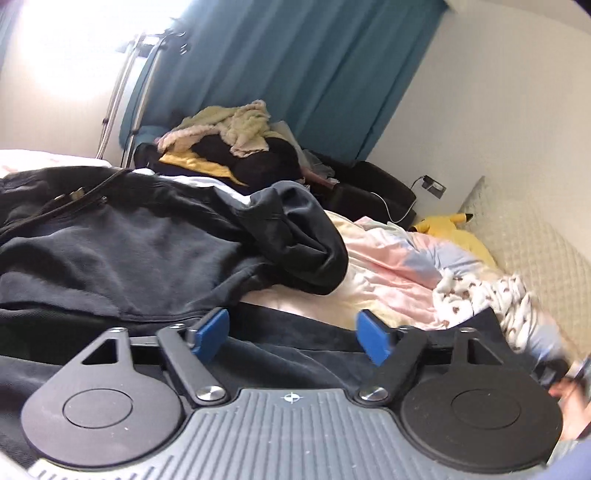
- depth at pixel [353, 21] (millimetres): 1302
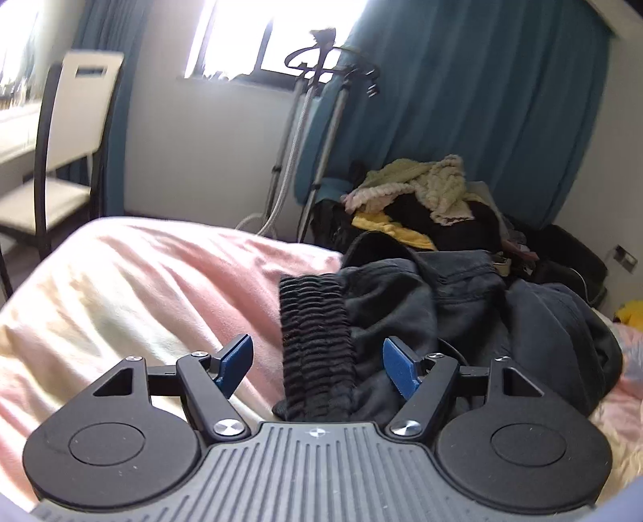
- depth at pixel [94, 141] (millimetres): 742
